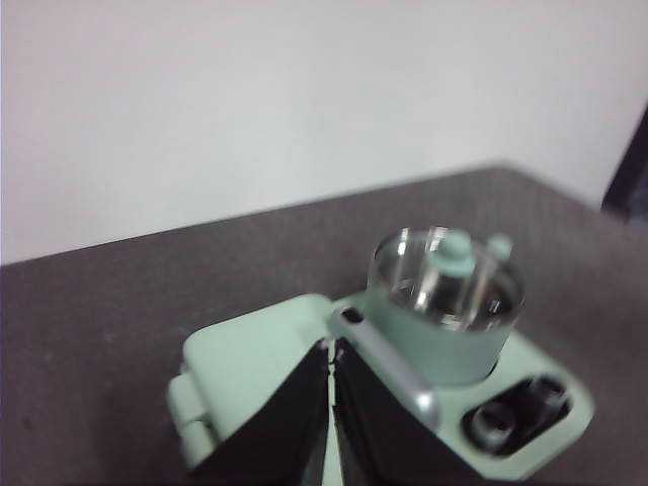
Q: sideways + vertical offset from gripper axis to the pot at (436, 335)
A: Move the gripper 9.5 cm right and 15.4 cm down.
